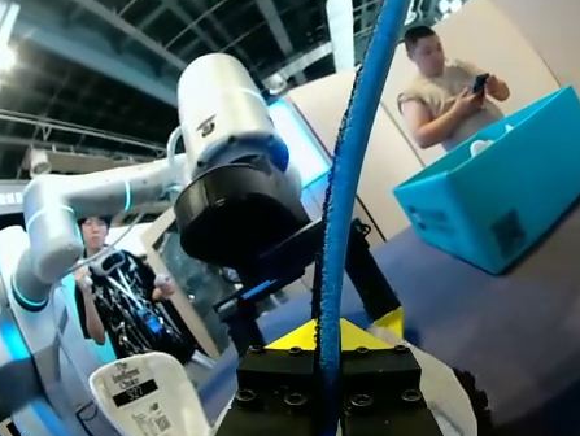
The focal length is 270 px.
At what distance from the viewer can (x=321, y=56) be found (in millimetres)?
4936

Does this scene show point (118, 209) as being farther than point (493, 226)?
Yes

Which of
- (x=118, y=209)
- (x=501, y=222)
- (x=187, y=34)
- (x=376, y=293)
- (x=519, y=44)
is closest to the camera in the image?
(x=376, y=293)

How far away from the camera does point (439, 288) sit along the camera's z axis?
334mm

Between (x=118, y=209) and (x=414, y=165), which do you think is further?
(x=414, y=165)

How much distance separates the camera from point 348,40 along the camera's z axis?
4.46 meters

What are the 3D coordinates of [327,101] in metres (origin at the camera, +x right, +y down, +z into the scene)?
(0.269, -0.898, 1.962)

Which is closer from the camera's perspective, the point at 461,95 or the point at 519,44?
the point at 461,95

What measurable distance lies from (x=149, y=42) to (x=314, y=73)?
3590 mm

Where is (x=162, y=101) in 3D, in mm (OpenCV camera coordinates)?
(-2474, -2158, 4453)

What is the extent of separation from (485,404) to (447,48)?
2682mm

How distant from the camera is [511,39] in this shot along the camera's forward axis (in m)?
1.30

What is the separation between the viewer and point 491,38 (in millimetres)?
1445

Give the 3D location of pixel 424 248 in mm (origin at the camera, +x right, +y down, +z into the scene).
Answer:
(282, 65, 523)

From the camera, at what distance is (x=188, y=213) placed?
0.15 metres

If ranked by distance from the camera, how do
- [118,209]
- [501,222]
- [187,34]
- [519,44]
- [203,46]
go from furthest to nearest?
[203,46], [187,34], [519,44], [118,209], [501,222]

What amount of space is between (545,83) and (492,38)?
1.952 ft

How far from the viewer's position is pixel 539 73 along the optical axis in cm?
126.0

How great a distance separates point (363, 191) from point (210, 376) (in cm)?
160.9

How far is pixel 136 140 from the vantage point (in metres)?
4.93

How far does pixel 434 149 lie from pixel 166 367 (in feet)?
7.49

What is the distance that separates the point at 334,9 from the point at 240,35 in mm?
1706

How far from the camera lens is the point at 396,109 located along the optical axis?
2.00 meters
